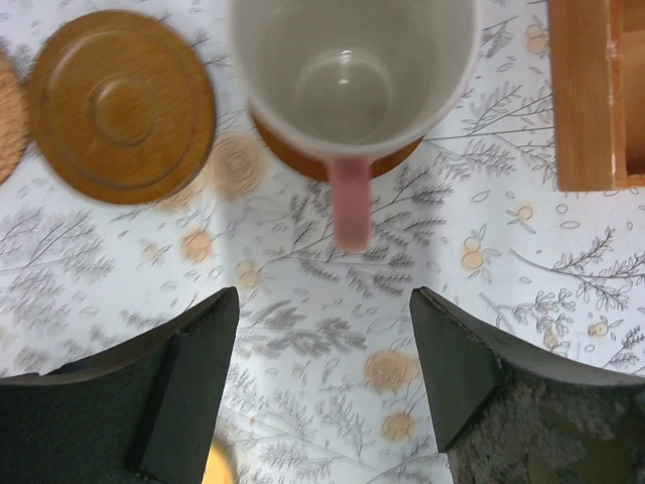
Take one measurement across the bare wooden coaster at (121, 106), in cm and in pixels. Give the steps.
Actual span ≈ 10.9 cm
Edges: (28, 117), (213, 97)
Span in pixels = √((213 − 28)² + (117 − 97)²) = 186 px
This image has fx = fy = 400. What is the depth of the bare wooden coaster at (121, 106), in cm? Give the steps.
Depth = focal length × actual span ÷ span in pixels = 400 × 10.9 ÷ 186 = 23.4 cm
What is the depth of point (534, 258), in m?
0.242
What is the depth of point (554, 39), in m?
0.222
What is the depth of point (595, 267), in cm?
24.2
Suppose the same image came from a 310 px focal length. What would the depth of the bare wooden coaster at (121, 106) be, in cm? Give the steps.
Depth = focal length × actual span ÷ span in pixels = 310 × 10.9 ÷ 186 = 18.2 cm
